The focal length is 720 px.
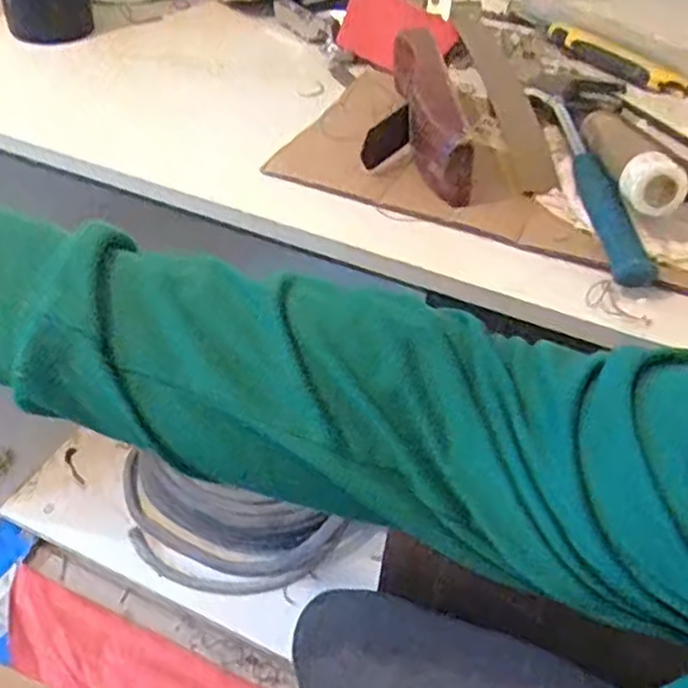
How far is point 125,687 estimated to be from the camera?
1.120 m

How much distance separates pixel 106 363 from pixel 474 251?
0.270 meters

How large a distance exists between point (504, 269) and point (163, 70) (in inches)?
15.92

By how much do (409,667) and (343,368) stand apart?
38.4 cm

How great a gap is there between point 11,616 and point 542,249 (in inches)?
43.61

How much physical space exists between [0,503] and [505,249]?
1.036 m

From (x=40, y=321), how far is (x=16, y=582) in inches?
43.27

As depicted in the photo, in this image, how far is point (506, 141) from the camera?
22.03 inches

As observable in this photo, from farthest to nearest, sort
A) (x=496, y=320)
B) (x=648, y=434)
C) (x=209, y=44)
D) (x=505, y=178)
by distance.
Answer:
(x=209, y=44)
(x=505, y=178)
(x=496, y=320)
(x=648, y=434)

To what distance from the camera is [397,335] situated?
0.305 metres

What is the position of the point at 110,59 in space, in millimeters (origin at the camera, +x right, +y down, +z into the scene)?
(-224, -272, 693)

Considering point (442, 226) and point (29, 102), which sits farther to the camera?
point (29, 102)

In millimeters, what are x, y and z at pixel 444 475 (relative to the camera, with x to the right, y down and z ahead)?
(41, 53, 293)

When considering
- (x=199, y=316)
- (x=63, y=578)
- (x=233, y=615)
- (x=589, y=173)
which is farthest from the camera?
(x=63, y=578)

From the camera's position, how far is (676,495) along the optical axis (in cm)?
23.3

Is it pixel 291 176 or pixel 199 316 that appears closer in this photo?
pixel 199 316

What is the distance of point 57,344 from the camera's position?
292 millimetres

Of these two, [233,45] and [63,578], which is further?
[63,578]

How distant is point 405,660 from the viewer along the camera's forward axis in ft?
1.940

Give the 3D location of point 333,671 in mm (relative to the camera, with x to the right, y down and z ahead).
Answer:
(-9, 285, 632)

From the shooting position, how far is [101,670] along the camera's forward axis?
1.134 m

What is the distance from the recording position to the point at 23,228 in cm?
30.7

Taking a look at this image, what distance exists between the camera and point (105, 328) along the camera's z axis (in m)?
0.295
